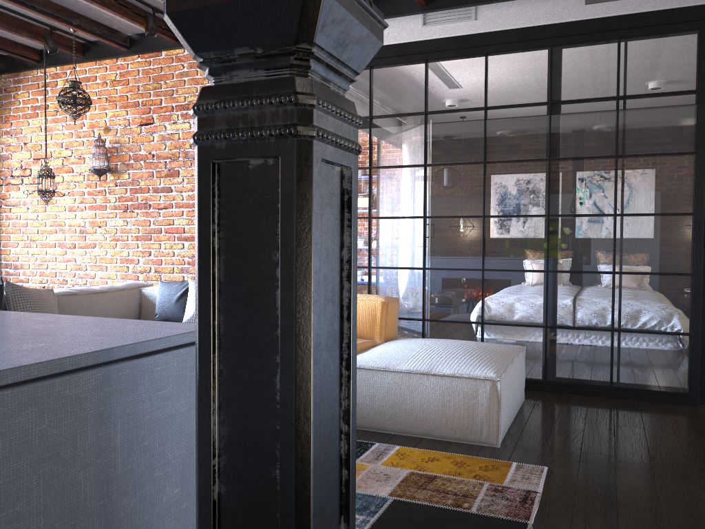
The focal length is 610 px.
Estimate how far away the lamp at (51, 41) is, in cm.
490.8
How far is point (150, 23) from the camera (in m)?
4.47
